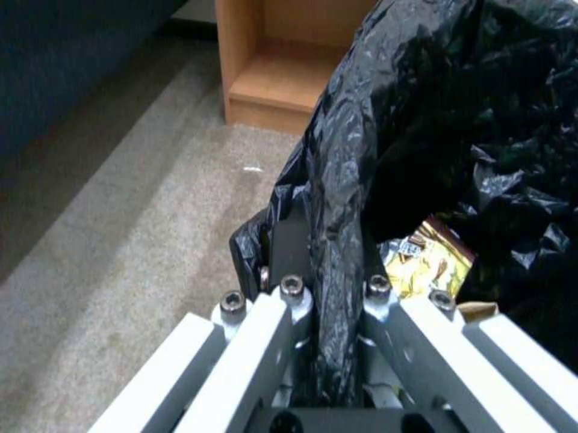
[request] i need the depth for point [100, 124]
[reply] 726 mm
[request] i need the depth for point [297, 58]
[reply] 814 mm
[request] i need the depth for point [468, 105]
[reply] 171 mm
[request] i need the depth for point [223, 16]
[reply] 617 mm
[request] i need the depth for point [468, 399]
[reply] 61 mm
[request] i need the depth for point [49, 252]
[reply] 504 mm
